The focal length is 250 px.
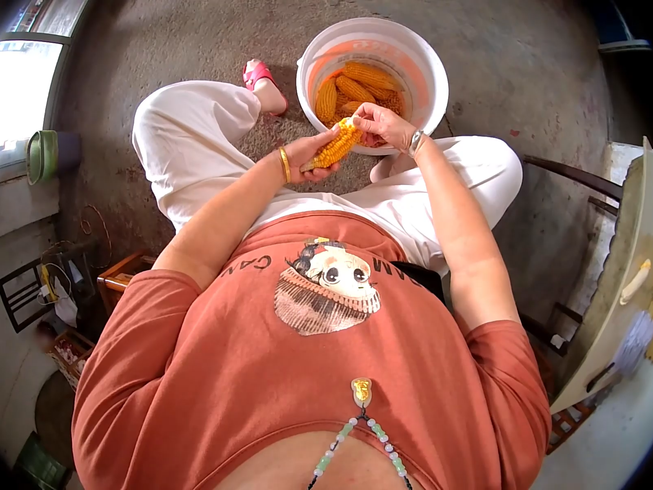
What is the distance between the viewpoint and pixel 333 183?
0.81 m

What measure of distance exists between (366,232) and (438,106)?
346mm

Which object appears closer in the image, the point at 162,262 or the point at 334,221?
the point at 162,262

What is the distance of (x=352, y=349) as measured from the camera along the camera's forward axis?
0.583 ft

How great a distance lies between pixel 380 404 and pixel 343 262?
0.447 feet

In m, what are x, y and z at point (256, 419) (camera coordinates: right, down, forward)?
(-0.041, 0.104, 0.119)

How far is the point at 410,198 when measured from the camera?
1.395 feet

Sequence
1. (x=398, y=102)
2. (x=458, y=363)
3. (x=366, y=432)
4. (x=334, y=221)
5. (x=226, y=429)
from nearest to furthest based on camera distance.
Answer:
1. (x=226, y=429)
2. (x=366, y=432)
3. (x=458, y=363)
4. (x=334, y=221)
5. (x=398, y=102)

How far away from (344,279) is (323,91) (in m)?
0.60

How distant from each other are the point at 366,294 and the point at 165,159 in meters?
0.38

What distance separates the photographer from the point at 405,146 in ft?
1.22

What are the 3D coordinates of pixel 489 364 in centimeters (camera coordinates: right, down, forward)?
(16.1, 11.6, 18.7)

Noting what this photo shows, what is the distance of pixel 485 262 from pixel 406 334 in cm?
19.8

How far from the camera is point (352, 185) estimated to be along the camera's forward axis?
0.81 m

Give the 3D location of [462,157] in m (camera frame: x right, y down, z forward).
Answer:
(0.240, -0.156, 0.379)

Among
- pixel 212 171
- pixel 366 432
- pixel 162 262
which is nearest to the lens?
pixel 366 432

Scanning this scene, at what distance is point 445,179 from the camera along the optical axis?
1.140 feet

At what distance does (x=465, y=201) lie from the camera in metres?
0.33

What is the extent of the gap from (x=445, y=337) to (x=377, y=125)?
1.074ft

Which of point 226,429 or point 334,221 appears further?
point 334,221

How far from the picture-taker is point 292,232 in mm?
310

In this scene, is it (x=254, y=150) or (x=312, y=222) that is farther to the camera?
(x=254, y=150)

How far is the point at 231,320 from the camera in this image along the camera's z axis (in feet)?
0.56
